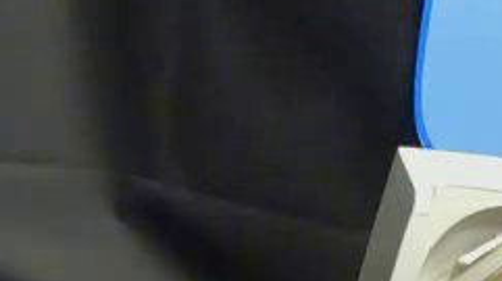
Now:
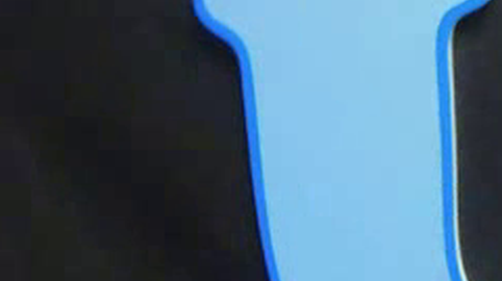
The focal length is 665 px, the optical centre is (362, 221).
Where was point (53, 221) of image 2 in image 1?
[223, 52]
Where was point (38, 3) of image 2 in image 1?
out of view
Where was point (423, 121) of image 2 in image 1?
out of view
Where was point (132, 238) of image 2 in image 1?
[298, 69]
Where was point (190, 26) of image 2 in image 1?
out of view
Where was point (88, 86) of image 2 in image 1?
out of view
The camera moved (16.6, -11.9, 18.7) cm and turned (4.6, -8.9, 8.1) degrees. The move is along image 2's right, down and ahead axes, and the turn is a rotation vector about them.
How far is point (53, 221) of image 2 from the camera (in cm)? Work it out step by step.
Match in image 1: (223, 52)
Lens distortion: too large to triangulate
Estimated depth: about 44.4 cm
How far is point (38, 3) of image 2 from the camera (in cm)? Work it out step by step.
Match in image 1: out of view, so can't triangulate
Estimated depth: about 39.4 cm
